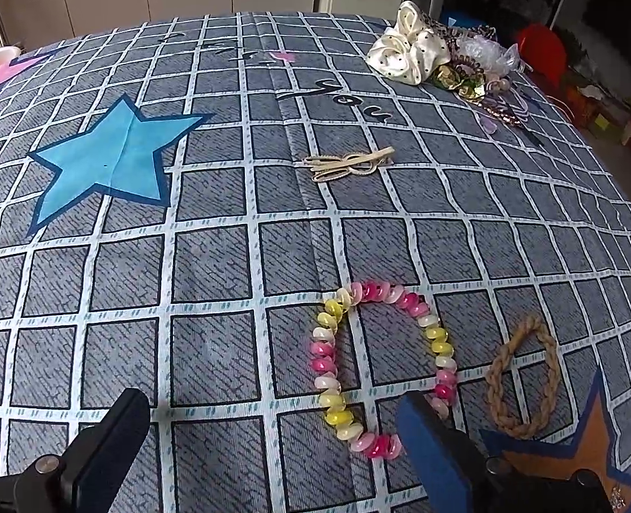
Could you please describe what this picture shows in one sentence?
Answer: A dark two-fingered gripper is above a grey-blue checked tablecloth with star designs, on which lie a beaded bracelet, a braided tan loop, a bundle of pale cord and a pile of assorted accessories.
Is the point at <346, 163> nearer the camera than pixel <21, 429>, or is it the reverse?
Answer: Pixel <21, 429>.
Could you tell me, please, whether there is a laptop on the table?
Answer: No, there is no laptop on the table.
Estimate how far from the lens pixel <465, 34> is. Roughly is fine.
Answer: 32 cm.
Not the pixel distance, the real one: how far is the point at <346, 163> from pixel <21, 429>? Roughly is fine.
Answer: 21 cm.
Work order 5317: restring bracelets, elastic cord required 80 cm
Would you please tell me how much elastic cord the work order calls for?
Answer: 80 cm
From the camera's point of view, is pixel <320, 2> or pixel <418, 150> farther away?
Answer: Pixel <320, 2>.
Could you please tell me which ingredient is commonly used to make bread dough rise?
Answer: Yeast
